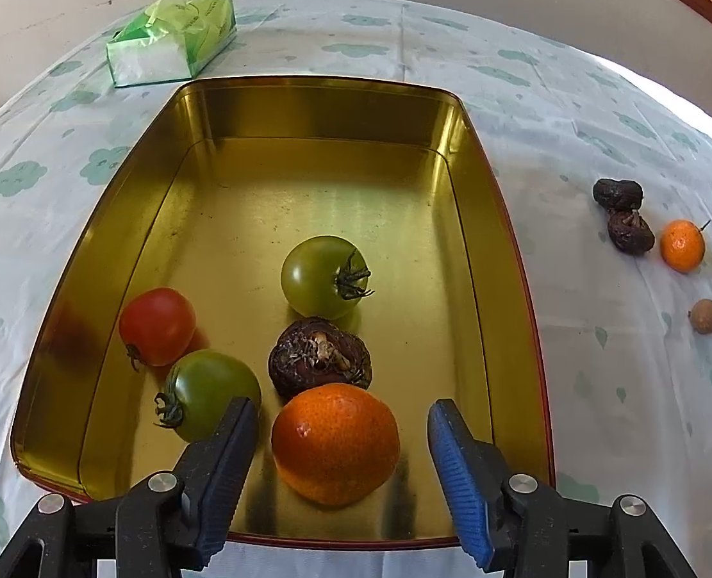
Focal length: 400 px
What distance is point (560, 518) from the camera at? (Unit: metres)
0.063 m.
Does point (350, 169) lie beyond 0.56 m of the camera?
No.
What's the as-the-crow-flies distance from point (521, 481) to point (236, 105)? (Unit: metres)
0.248 m.
